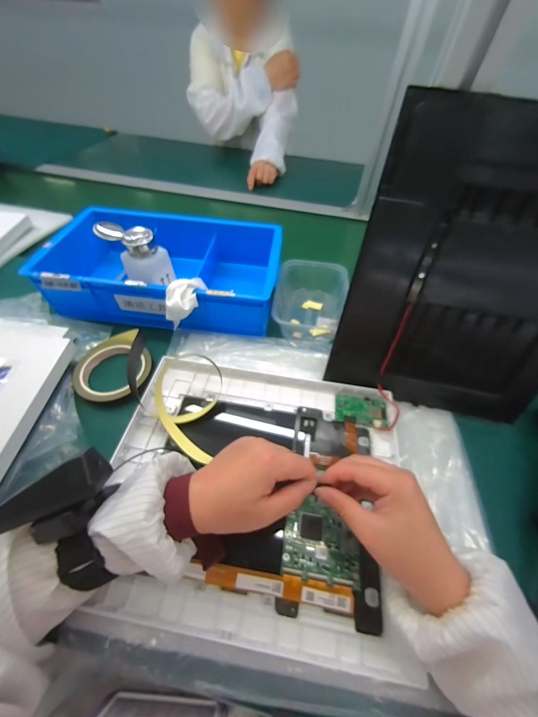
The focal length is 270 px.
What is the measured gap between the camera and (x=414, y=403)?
0.36 meters

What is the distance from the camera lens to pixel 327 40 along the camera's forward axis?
1.20 metres

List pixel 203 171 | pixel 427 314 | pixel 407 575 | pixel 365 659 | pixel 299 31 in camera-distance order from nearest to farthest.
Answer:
pixel 407 575, pixel 365 659, pixel 427 314, pixel 203 171, pixel 299 31

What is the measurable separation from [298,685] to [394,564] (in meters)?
0.13

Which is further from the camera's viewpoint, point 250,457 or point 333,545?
point 333,545

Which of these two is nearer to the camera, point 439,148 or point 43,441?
point 439,148

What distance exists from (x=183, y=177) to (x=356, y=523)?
1257 mm

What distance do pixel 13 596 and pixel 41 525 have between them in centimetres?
4.5

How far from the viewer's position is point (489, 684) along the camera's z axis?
6.15 inches

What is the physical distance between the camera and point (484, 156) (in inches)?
8.68

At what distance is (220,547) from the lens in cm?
22.7

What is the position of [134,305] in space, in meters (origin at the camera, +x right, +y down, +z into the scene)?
(-0.199, -0.078, 0.406)

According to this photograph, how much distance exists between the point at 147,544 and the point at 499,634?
0.21 meters

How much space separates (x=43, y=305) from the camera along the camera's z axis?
0.44 metres

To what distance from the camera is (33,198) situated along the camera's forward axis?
0.84 meters

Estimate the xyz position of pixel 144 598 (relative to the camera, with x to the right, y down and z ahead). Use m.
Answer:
(-0.107, 0.207, 0.236)

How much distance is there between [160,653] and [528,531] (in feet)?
1.17

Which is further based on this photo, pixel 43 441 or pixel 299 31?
pixel 299 31

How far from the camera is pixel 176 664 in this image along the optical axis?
215mm

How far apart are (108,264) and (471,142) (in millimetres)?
550

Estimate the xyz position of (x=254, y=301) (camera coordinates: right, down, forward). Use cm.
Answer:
(-2.0, -7.7, 37.0)

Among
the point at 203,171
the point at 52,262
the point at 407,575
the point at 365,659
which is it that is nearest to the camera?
the point at 407,575

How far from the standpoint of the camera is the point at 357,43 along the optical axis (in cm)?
119.1
